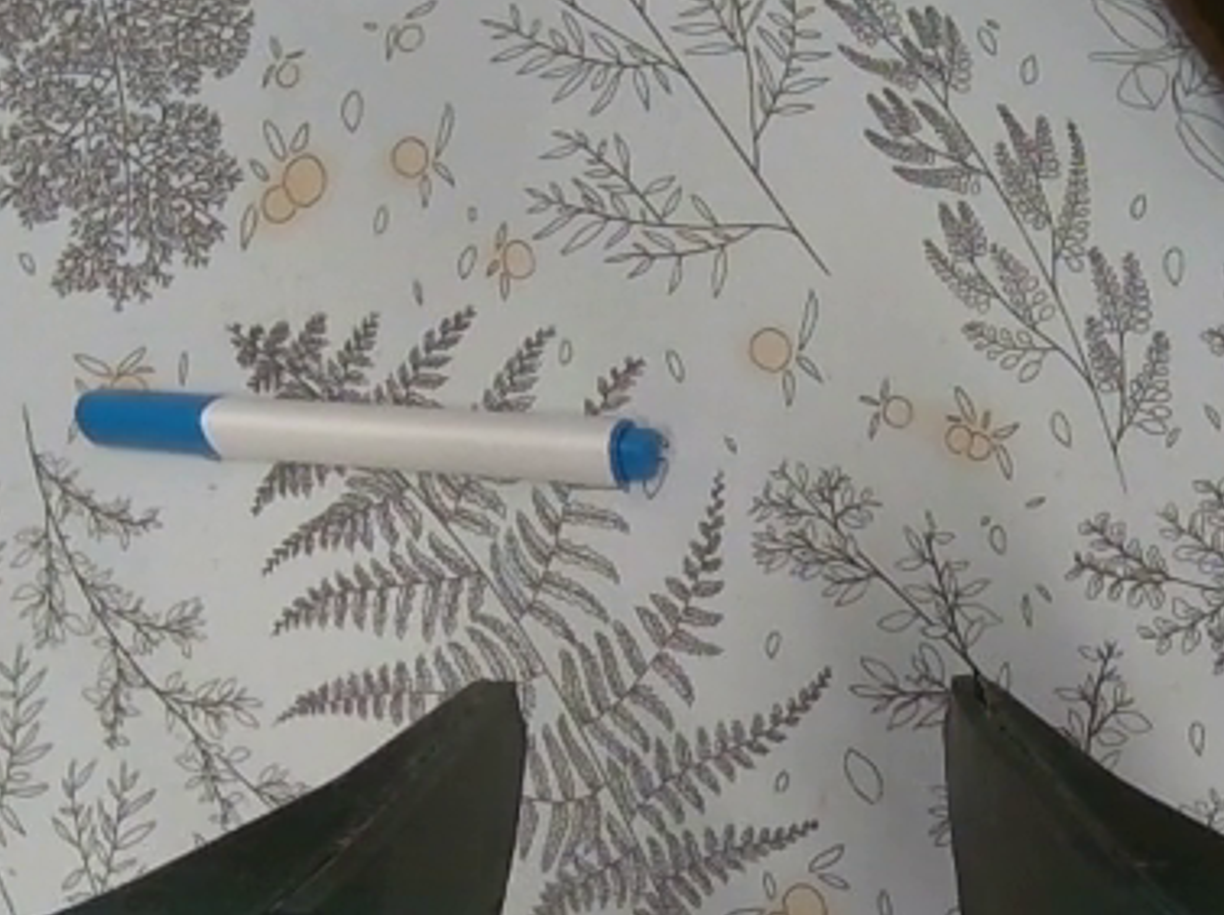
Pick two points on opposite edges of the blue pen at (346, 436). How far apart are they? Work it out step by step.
Actual size ≈ 12.5 cm
Edge pixels: (75, 420), (668, 457)
Size in pixels = √((668 − 75)² + (457 − 420)²) = 594 px
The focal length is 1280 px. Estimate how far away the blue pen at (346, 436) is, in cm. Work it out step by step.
Distance from the camera = focal length × actual size ÷ size in pixels = 1280 × 12.5 ÷ 594 = 26.9 cm
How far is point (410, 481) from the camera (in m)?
0.259
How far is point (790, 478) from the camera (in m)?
0.245
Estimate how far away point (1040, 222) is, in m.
0.242
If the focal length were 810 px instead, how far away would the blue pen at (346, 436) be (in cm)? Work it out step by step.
Distance from the camera = focal length × actual size ÷ size in pixels = 810 × 12.5 ÷ 594 = 17.0 cm
